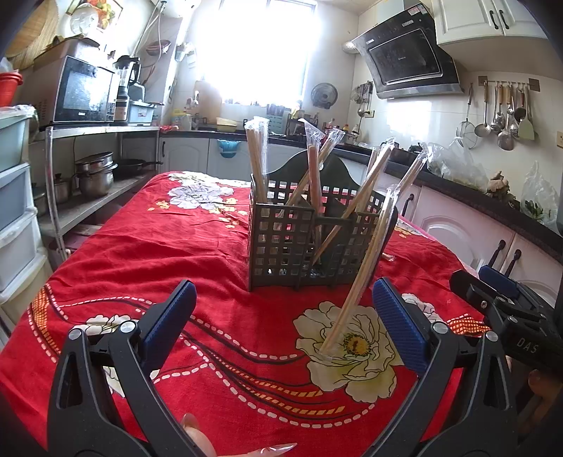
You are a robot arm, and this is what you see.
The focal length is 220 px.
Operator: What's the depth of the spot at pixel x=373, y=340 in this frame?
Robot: approximately 18.7 cm
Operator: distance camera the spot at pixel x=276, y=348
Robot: approximately 17.1 cm
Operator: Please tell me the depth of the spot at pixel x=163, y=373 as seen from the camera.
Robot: approximately 12.0 cm
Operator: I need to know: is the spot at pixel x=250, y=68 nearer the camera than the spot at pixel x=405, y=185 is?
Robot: no
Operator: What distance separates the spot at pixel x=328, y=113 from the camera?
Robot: approximately 208.3 cm
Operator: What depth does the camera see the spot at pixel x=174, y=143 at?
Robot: approximately 148.3 cm
